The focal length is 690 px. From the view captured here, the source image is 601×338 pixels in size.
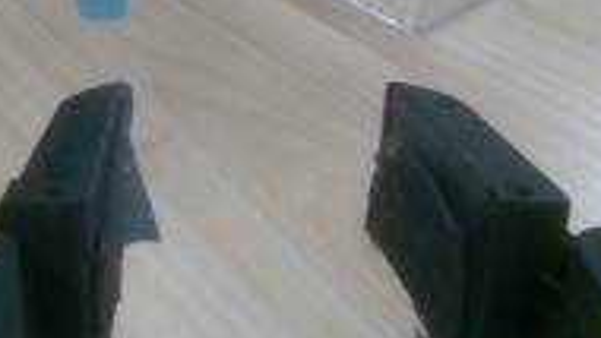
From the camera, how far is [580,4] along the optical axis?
347mm

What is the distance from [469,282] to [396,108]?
2.8cm

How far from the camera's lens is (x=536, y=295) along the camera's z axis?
0.079 meters

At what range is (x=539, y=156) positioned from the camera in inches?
10.20

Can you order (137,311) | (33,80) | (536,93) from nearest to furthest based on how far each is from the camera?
(137,311) < (33,80) < (536,93)

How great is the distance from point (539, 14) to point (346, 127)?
0.448ft

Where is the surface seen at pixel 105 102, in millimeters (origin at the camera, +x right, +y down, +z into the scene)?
(-27, -9, 92)

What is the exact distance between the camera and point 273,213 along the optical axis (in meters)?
0.220

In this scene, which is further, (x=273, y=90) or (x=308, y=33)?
(x=308, y=33)

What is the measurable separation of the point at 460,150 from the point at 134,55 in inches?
8.17

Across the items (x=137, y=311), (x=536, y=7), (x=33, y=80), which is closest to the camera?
(x=137, y=311)

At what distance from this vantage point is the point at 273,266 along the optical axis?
205 millimetres

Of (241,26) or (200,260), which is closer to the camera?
(200,260)

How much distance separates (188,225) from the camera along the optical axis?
0.691 ft

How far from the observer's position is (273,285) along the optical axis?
20.0 centimetres

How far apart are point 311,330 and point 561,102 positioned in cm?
15.2

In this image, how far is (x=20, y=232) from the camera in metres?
0.069

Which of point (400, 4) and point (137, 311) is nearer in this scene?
point (137, 311)

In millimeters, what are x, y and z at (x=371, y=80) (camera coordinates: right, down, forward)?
(27, -36, 279)

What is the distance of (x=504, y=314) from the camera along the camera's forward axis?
8.0cm

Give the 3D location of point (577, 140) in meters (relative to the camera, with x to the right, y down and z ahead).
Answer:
(0.099, -0.011, 0.269)
